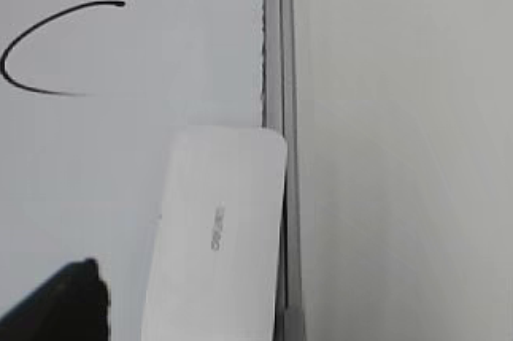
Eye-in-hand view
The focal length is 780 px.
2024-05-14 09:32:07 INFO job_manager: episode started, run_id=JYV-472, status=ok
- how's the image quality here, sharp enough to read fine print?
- No, it's a bit soft and low-res, so small lettering is hard to read.
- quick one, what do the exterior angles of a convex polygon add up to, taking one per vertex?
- They always add up to 360 degrees.
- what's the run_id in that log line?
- JYV-472
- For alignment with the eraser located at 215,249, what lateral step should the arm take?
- Left by 0.042 m.
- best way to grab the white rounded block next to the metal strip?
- Close the jaws across its two long sides and lift it clear of the metal strip.
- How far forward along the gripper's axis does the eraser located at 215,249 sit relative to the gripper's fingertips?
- 0.222 m.
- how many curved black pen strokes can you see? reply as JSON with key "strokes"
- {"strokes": 1}
